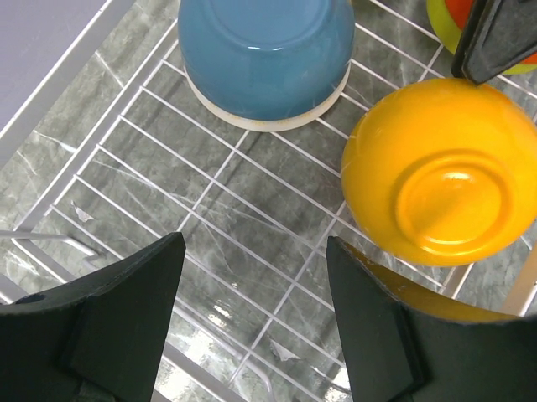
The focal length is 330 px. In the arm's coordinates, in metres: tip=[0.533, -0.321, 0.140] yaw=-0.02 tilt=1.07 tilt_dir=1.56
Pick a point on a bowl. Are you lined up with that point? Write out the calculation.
Bowl: at (267, 63)
Where the gripper would land if lowered vertically: (262, 252)
Offset right in the image ≈ 0.005 m
Offset up in the image ≈ 0.101 m
Image right, in the arm's axes = (cos(yaw), sin(yaw)) = (cos(-0.02), sin(-0.02)) = (1.000, -0.020)
Image up, in the arm's axes = (-sin(yaw), cos(yaw)) = (0.020, 1.000)
Move = offset right × image right + offset up × image up = 0.005 × (1.000, -0.020) + 0.101 × (0.020, 1.000) = (0.007, 0.101) m
Target = tip + move = (0.533, -0.321) + (0.007, 0.101) = (0.540, -0.220) m
Length of the move = √(0.007² + 0.101²) = 0.101 m
Lined up (within 0.02 m)? 0.101 ≥ 0.02, so no
